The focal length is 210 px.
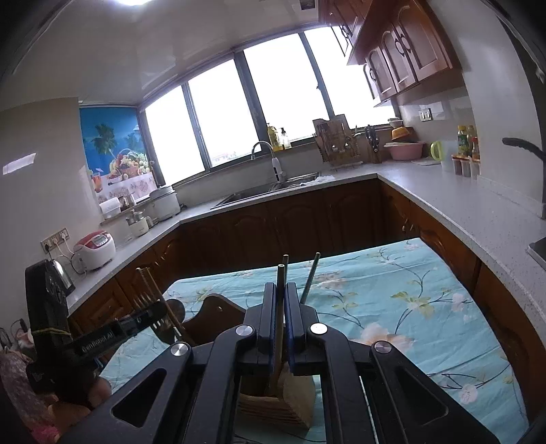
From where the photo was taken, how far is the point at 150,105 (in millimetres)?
1833

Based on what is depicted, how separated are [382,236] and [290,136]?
47.58 inches

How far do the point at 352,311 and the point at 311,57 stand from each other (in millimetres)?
2101

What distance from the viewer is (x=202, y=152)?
1.99 meters

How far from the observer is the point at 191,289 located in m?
0.58

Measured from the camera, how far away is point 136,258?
1063 millimetres

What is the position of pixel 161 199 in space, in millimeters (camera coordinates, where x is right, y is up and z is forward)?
(-1088, 328, 1755)

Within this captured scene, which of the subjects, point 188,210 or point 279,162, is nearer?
point 279,162

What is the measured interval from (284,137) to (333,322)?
1.67 metres

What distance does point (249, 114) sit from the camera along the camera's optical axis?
1790mm

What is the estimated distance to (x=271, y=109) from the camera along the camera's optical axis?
5.710 ft

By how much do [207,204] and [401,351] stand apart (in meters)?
1.79

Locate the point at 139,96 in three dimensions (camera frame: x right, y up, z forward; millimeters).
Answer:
(-1621, 1618, 1670)

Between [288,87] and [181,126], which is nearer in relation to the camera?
[288,87]

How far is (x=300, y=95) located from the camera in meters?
1.64

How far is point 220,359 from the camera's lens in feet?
0.19

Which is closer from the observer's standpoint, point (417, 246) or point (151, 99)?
point (417, 246)

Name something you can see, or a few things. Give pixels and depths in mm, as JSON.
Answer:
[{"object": "bench", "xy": [392, 301], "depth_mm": 332}, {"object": "wooden utensil holder", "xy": [218, 318], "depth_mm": 198}]
